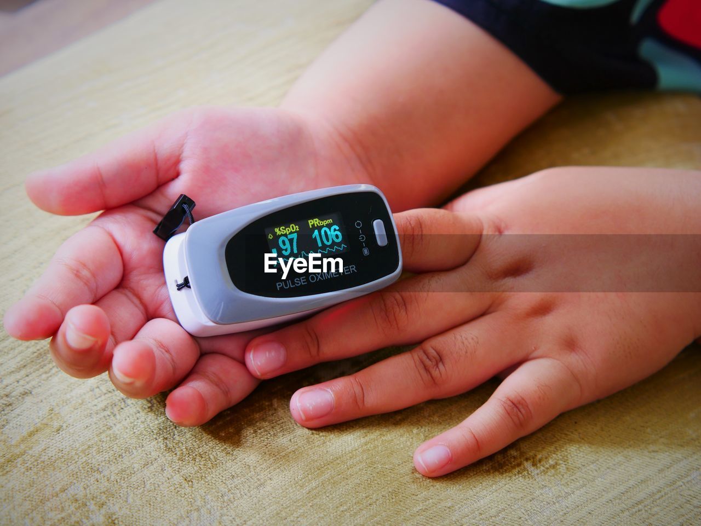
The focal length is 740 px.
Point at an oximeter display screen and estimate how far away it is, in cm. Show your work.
Location: (317, 240)
Edges: (227, 265), (394, 231)
Size in the image = sqrt((394 - 227)**2 + (265 - 231)**2) = 170 px
Real size ~ 4.3 cm
Distance from the camera = focal length * real size / size in the image = 740 * 4.3 / 170 = 18.7 cm
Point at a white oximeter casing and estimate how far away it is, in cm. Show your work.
Location: (283, 235)
Edges: (170, 291), (395, 226)
Size in the image = sqrt((395 - 170)**2 + (291 - 226)**2) = 234 px
Real size ~ 5.9 cm
Distance from the camera = focal length * real size / size in the image = 740 * 5.9 / 234 = 18.7 cm
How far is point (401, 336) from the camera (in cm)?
21.0
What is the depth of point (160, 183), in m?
0.211
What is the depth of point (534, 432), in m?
0.204
